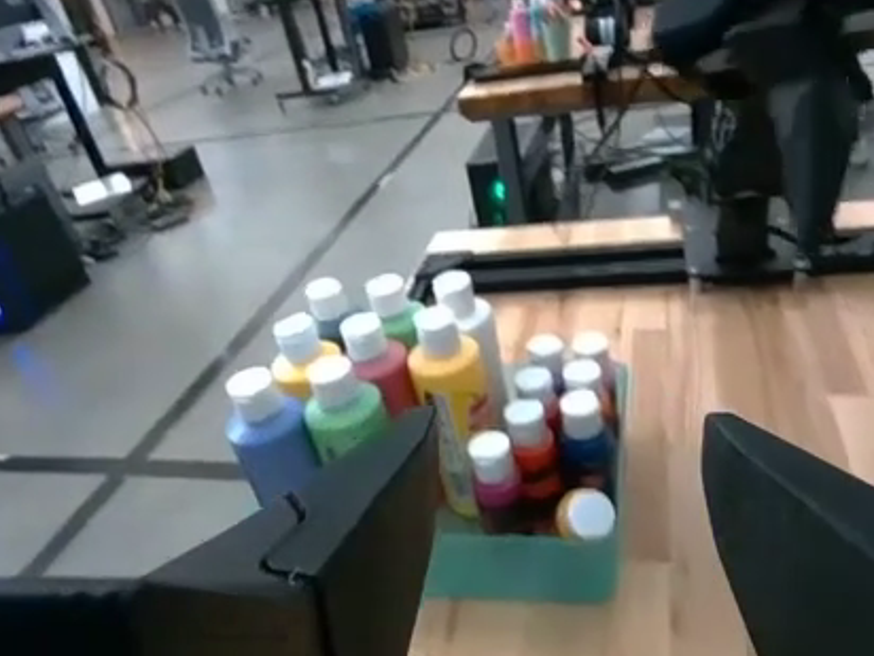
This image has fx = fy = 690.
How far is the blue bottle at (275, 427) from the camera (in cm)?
40.3
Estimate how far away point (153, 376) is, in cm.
240.5
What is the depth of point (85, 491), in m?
1.924
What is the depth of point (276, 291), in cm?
283.8
